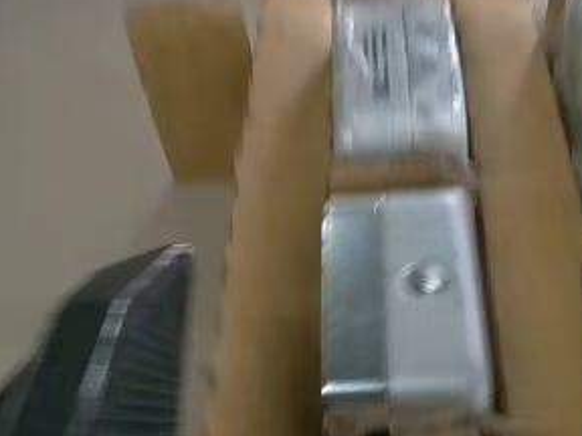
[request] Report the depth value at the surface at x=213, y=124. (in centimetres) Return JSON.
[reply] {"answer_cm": 17.7}
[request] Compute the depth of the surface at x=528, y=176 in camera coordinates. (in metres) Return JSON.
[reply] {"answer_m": 0.140}
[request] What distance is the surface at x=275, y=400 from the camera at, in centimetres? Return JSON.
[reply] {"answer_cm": 11.3}
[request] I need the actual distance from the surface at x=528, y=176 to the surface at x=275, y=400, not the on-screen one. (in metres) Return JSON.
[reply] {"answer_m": 0.061}
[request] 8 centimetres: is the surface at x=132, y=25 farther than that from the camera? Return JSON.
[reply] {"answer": true}
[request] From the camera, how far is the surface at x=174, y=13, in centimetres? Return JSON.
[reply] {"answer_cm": 15.8}
